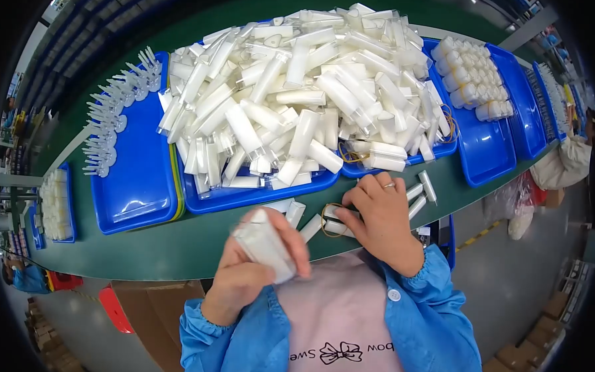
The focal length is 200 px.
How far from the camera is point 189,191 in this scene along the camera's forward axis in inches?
11.58

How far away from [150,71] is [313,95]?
1.063 ft

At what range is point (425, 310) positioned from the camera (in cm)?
22.5

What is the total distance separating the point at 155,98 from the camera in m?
0.285

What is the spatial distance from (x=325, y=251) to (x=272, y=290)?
0.105 m

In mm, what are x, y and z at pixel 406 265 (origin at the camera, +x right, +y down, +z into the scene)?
(151, 111, 239)

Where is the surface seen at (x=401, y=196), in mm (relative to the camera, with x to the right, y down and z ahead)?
(144, 14, 257)

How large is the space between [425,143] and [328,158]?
0.174 meters

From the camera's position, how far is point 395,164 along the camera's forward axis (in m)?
0.268

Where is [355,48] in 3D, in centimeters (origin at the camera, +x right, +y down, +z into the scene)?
(7.3, -17.1, 20.4)

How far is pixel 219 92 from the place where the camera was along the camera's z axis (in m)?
0.223

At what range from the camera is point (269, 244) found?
17.5 cm

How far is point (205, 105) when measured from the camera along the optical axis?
0.752 feet

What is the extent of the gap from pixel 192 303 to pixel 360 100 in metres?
0.379

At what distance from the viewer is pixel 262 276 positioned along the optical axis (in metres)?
0.163

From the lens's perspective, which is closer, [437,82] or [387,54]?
[387,54]

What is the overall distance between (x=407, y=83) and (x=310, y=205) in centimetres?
24.0

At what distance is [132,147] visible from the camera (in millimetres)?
284

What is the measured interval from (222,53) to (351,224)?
294mm
